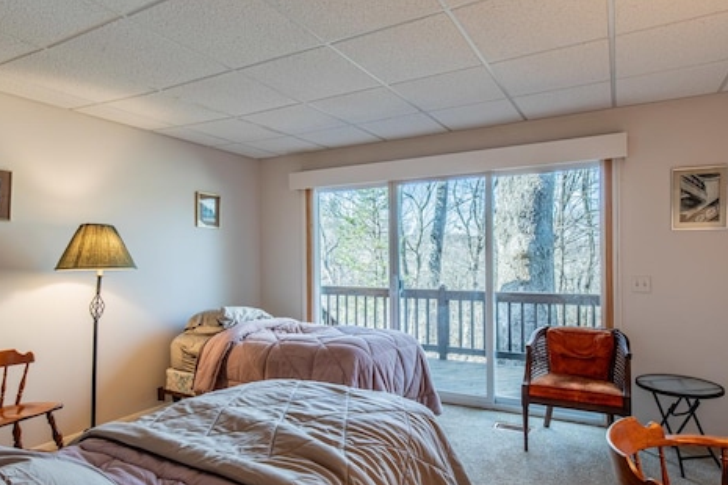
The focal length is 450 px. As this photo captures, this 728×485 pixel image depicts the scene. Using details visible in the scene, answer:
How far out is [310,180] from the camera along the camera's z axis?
4.69 metres

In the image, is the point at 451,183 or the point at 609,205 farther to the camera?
the point at 451,183

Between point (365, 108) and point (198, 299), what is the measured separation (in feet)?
7.87

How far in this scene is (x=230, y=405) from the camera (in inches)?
74.2

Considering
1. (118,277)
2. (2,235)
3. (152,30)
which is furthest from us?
(118,277)

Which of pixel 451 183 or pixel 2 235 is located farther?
pixel 451 183

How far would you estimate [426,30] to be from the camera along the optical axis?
7.30ft

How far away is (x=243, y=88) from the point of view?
2.98 meters

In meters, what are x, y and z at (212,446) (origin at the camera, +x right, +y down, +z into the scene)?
(-0.51, 0.69, 1.52)

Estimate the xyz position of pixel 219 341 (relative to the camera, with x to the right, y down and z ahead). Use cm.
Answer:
(-111, 77, 348)

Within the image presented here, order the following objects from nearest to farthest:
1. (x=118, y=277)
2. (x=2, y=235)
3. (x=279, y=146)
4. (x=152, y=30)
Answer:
1. (x=152, y=30)
2. (x=2, y=235)
3. (x=118, y=277)
4. (x=279, y=146)

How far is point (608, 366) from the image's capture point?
3136mm

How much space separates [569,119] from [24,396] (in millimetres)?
4458

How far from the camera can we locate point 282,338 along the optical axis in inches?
137

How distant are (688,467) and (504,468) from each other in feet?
3.73

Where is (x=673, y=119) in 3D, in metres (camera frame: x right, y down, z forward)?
(2.23, -0.88, 3.18)

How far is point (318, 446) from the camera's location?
1472mm

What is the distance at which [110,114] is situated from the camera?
352cm

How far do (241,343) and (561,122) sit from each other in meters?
3.06

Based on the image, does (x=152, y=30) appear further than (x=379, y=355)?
No

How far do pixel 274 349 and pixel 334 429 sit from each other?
1679 mm

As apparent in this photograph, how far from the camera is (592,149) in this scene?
3398 mm

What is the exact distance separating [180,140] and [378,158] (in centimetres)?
184
